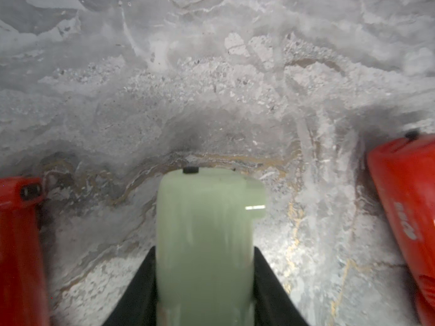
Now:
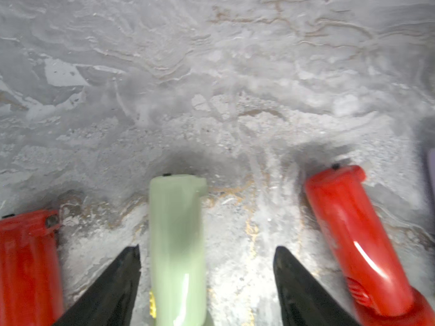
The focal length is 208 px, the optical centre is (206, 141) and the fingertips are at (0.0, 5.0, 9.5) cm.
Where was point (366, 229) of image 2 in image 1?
out of view
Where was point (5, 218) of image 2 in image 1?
out of view
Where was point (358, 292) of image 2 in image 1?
out of view
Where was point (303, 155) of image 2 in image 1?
[363, 121]
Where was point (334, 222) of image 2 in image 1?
[416, 205]
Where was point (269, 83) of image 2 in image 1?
[325, 25]
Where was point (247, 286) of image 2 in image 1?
[287, 283]
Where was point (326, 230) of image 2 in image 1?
[402, 216]
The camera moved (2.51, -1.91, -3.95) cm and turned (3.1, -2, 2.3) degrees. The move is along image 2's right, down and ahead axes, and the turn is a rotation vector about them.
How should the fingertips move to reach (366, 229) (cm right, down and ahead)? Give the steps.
In image 1: out of view, so can't triangulate
Depth ~ 13.6 cm
Right of the camera ~ 10.5 cm
Down from the camera ~ 5.4 cm
Offset = (right, down, depth) - fingertips = (10.5, 5.4, 13.6) - (0.0, 5.0, 9.5) = (10.5, 0.4, 4.1) cm
Between the fingers? no
